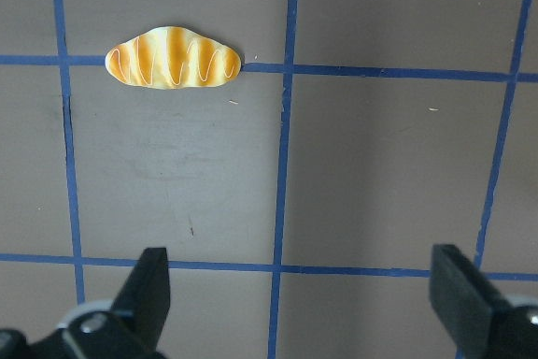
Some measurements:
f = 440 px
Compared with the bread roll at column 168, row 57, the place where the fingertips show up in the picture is lower.
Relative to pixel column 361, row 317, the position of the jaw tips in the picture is higher.
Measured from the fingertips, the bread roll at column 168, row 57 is 0.315 m away.
